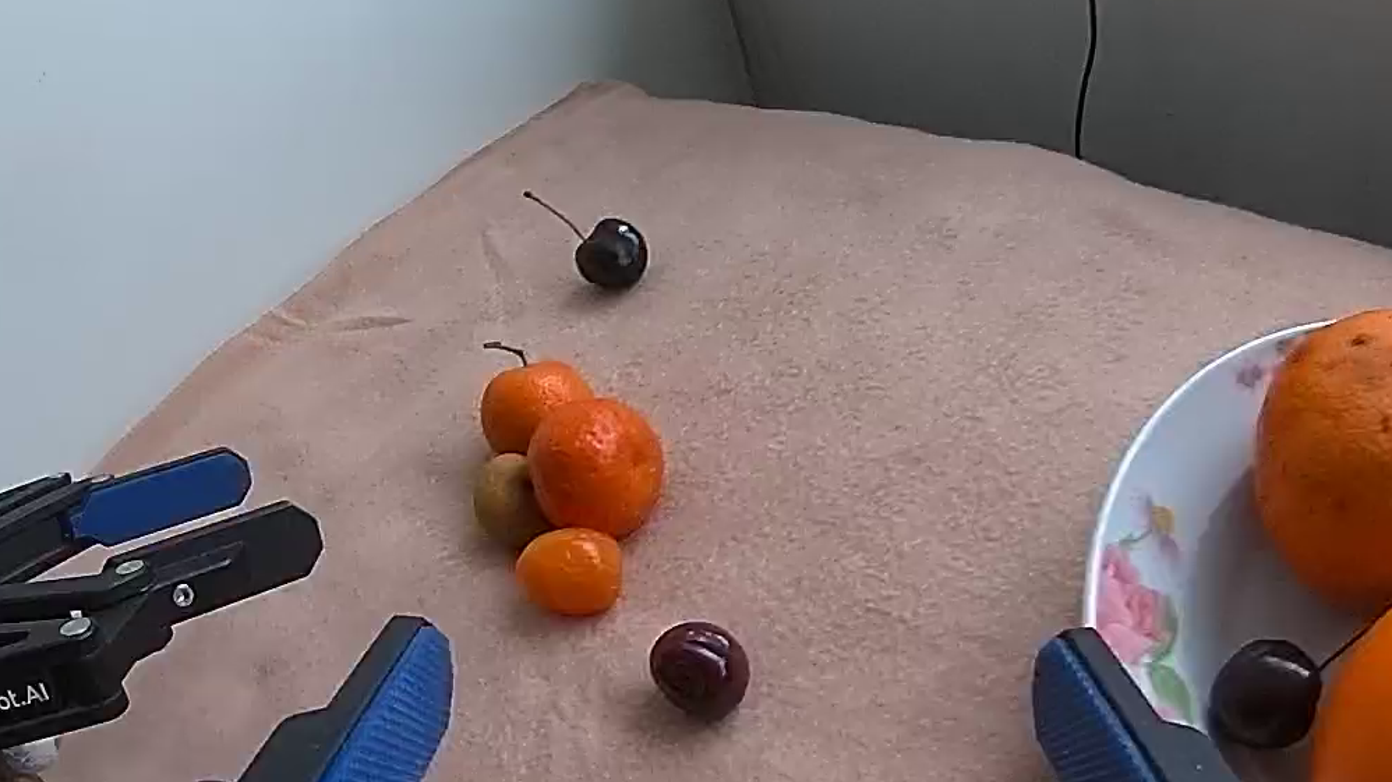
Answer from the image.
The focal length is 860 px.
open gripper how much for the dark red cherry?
2.5 centimetres
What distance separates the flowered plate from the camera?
17.9 centimetres
